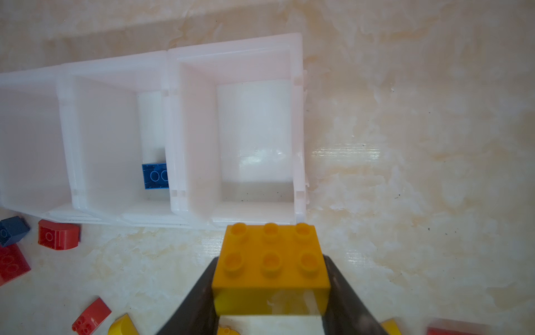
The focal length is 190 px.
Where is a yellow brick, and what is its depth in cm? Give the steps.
Pixel: (270, 276)
Edges: (216, 269), (326, 268)
Apparent size = sqrt((326 - 216)**2 + (269 - 268)**2) = 110 px
True size ~ 4.2 cm
Depth = focal length * true size / apparent size = 190 * 4.2 / 110 = 7.3 cm
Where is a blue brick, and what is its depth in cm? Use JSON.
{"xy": [155, 171], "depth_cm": 24.5}
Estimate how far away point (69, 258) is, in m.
0.318
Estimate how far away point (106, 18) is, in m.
0.262
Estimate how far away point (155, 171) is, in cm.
24.5
